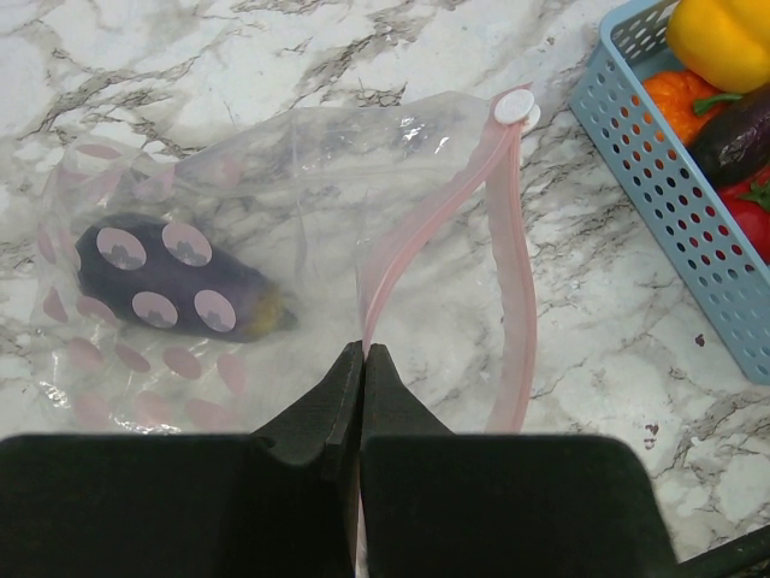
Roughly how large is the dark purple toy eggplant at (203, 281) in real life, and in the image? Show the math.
Physical size ≈ 15.3 cm
Endpoints: (81, 256), (286, 299)
Size in the image = √((286 - 81)² + (299 - 256)²) = 209 px
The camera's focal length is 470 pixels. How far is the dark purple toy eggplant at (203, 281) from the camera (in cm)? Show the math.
Depth = focal length · physical size / size in the image = 470 · 15.3 / 209 = 34.4 cm
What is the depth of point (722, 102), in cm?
32.4
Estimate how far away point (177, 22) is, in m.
0.40
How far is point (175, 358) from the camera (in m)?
0.35
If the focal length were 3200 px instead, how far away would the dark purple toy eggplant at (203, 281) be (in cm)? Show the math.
Depth = focal length · physical size / size in the image = 3200 · 15.3 / 209 = 234.3 cm
